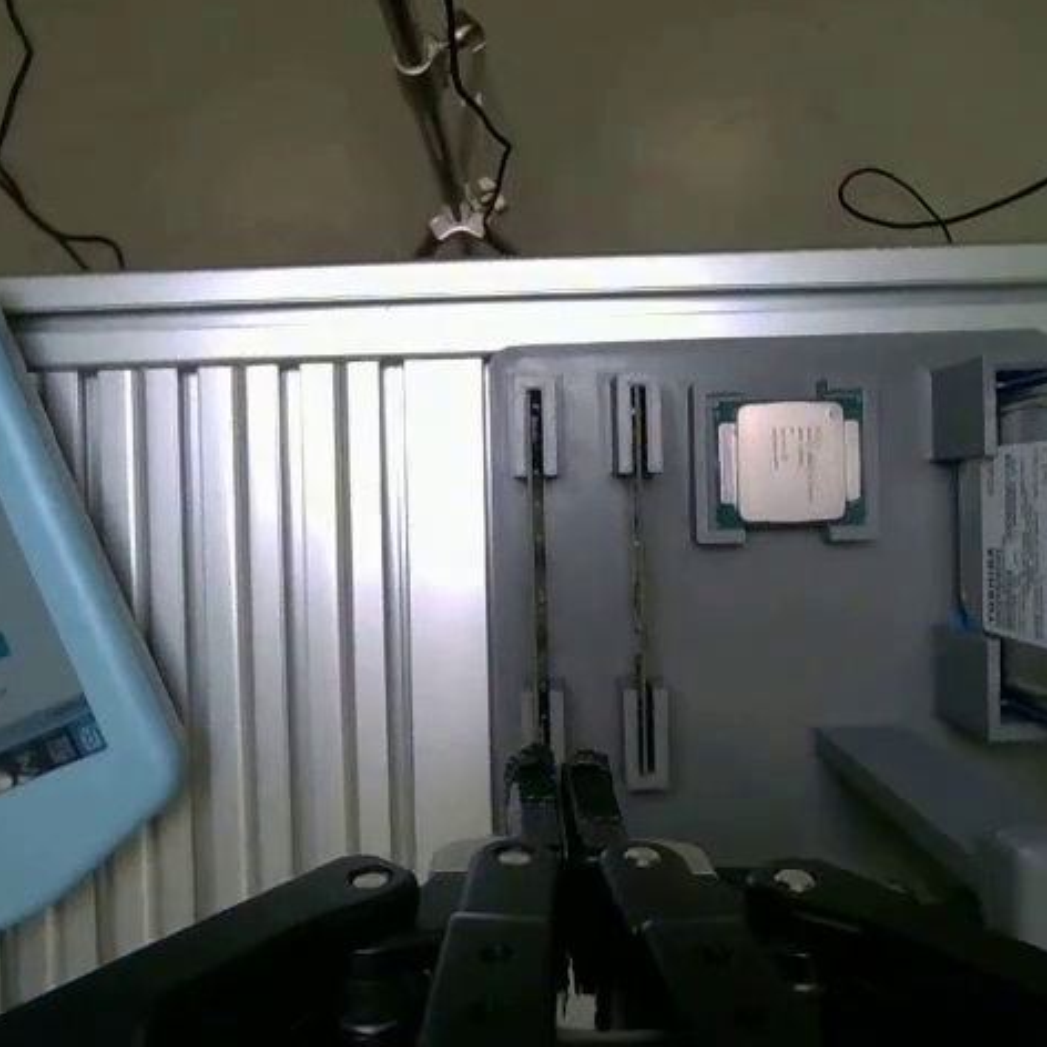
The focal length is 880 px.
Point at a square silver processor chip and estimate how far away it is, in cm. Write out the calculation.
Position in the image: (788, 458)
Endpoints: (719, 462), (857, 462)
Apparent size = 857 - 719 = 138 px
Real size ≈ 4.8 cm
Depth = focal length × real size / apparent size = 880 × 4.8 / 138 = 30.6 cm
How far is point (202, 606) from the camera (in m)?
0.34
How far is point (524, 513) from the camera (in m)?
0.32
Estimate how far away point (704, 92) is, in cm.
116.4
